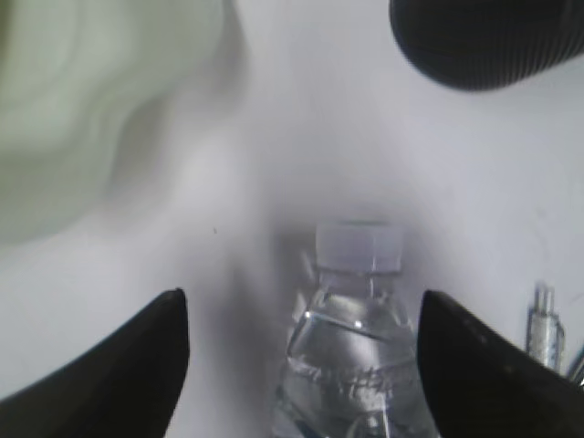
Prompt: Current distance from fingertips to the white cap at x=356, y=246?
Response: About 9.0 cm

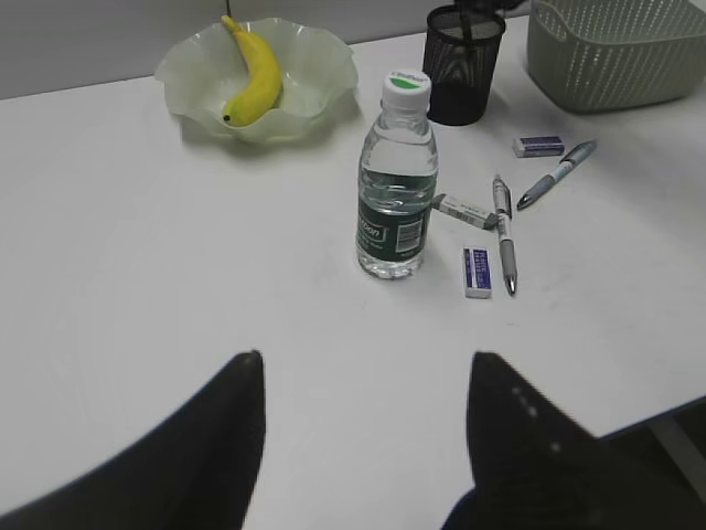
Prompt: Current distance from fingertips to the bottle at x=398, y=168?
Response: About 26.8 cm

